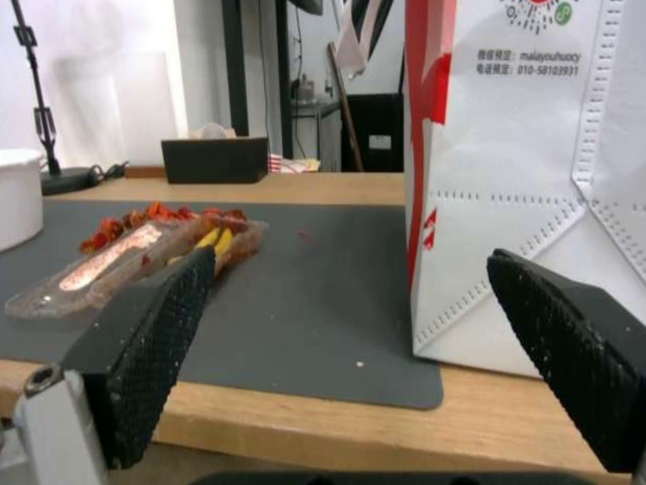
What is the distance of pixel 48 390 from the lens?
0.213 ft

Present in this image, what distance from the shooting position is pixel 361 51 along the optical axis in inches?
11.95

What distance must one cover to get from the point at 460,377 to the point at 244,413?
16.1cm

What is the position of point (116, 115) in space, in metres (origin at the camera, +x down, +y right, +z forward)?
(-0.260, -0.561, 0.901)

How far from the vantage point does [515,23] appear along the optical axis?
0.182 m

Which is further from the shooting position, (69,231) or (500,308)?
(69,231)

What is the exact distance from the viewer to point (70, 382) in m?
0.068

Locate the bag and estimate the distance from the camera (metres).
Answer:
(529, 170), 0.199 metres

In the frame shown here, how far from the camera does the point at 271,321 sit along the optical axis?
0.322 metres

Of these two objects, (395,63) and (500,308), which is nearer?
(500,308)

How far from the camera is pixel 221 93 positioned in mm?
1035

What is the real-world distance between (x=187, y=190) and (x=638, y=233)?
73.4 centimetres

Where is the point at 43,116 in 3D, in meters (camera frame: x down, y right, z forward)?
(-0.223, -0.655, 0.775)

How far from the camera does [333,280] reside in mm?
391

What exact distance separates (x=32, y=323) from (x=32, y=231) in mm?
253

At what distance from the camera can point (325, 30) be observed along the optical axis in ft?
8.356

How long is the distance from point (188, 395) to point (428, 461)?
0.553ft

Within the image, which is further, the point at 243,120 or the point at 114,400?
the point at 243,120
